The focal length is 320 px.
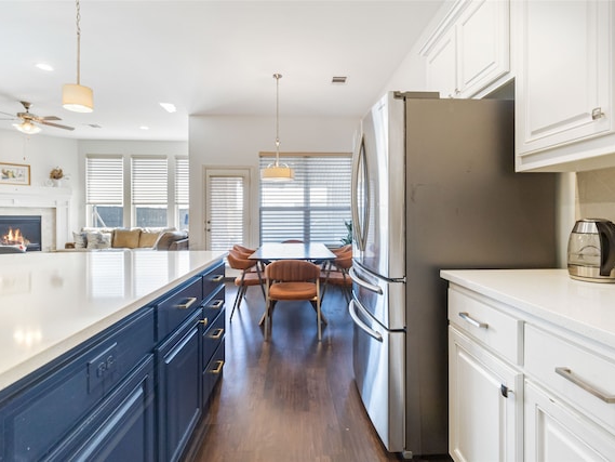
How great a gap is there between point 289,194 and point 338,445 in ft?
15.2

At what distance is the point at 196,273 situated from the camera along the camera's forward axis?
4.93ft

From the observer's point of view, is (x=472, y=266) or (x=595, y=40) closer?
(x=595, y=40)

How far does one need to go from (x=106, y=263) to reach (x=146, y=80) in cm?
348

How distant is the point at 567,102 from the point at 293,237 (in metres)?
4.94

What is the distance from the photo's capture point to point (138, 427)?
3.16ft

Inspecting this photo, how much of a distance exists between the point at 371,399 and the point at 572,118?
5.01ft

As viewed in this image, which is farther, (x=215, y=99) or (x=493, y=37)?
(x=215, y=99)

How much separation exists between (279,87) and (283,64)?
0.66 metres

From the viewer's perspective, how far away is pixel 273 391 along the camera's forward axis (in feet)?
6.82

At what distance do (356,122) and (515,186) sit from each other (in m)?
4.65

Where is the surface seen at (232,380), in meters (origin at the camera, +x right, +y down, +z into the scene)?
(-0.52, 1.04, 2.21)

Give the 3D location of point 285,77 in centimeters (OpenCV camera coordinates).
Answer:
(-28, -197, 406)

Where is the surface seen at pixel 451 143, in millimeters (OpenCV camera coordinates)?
(666, -406, 1467)

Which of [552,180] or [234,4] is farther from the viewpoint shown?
[234,4]

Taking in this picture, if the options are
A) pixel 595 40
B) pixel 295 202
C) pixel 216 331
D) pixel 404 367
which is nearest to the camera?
pixel 595 40

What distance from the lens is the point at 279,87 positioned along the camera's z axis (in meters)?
4.36

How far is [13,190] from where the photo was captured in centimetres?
638

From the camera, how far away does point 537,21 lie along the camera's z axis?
1.24 meters

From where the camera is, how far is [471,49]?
1646 millimetres

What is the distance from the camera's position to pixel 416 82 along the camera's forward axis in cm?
330

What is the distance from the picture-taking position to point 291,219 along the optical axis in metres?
5.87

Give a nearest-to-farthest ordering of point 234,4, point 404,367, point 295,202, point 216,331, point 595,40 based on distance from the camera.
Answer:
point 595,40, point 404,367, point 216,331, point 234,4, point 295,202
